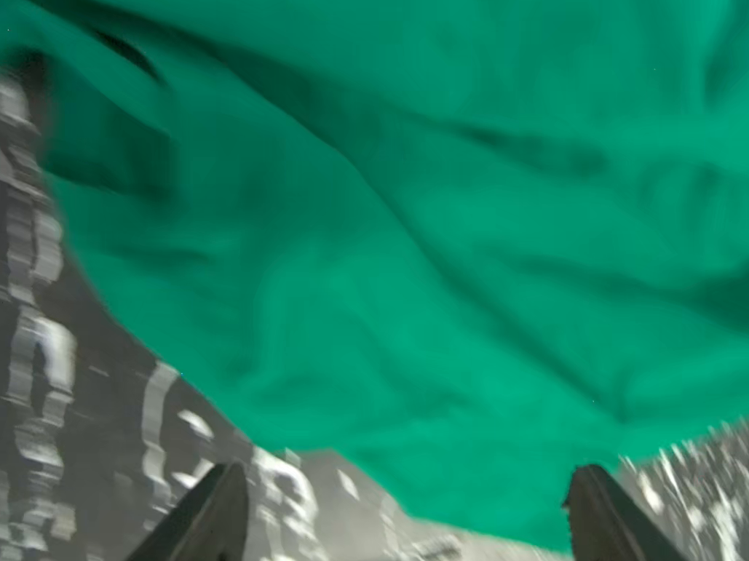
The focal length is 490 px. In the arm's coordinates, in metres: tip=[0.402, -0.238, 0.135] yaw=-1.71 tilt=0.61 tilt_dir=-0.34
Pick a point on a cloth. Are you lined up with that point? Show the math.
Cloth: at (496, 190)
Going straight down, the gripper lands at: (377, 380)
Gap right in the image ≈ 0.052 m
Gap up in the image ≈ 0.075 m
Image right, in the arm's axes = (cos(yaw), sin(yaw)) = (cos(-1.71), sin(-1.71)) = (-0.139, -0.990)
Image up, in the arm's axes = (-sin(yaw), cos(yaw)) = (0.990, -0.139)
Move = gap right · image right + gap up · image up = 0.052 · (-0.139, -0.990) + 0.075 · (0.990, -0.139) = (0.067, -0.062) m
Goal = tip + move = (0.402, -0.238) + (0.067, -0.062) = (0.469, -0.300) m
Length of the move = √(0.067² + (-0.062)²) = 0.091 m
Lined up (within 0.02 m)? 0.091 ≥ 0.02, so no
